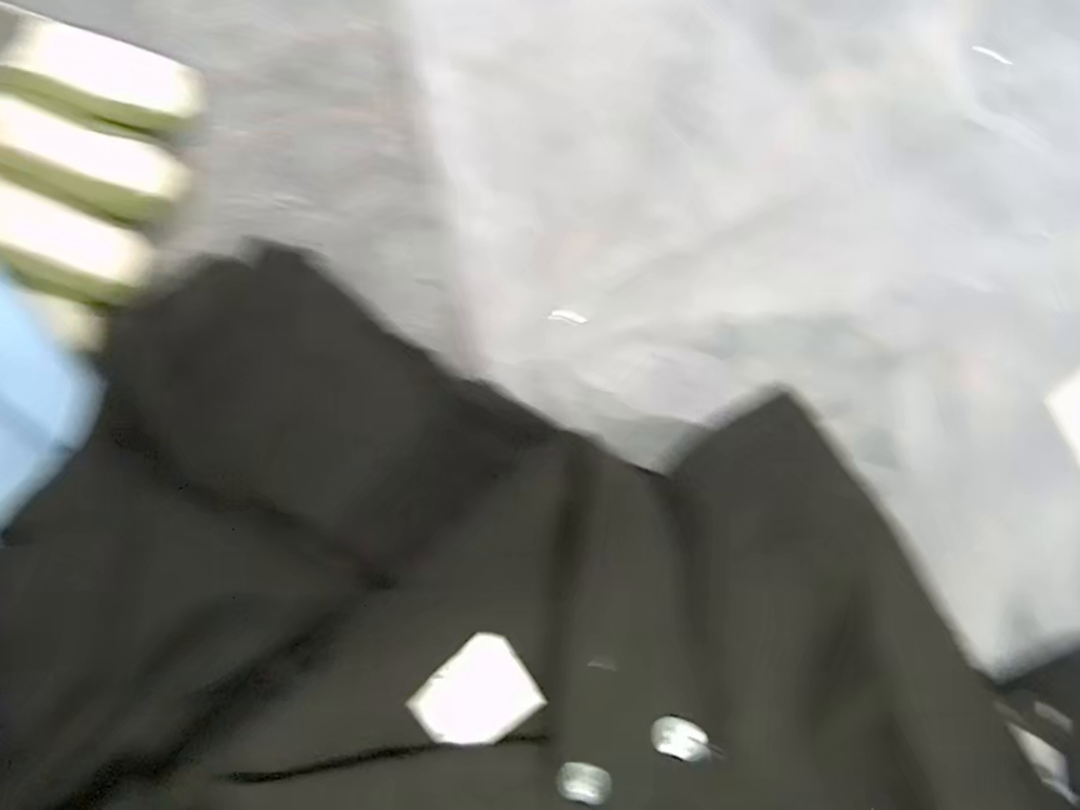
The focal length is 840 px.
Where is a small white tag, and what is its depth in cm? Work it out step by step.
Location: (476, 688)
Edges: (433, 739), (520, 660)
Size in the image = √((520 - 433)² + (739 - 660)²) = 118 px
Physical size ≈ 3.7 cm
Distance = focal length · physical size / size in the image = 840 · 3.7 / 118 = 26.3 cm
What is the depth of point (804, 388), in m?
0.36
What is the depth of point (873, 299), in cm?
37.9
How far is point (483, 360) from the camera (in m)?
0.35
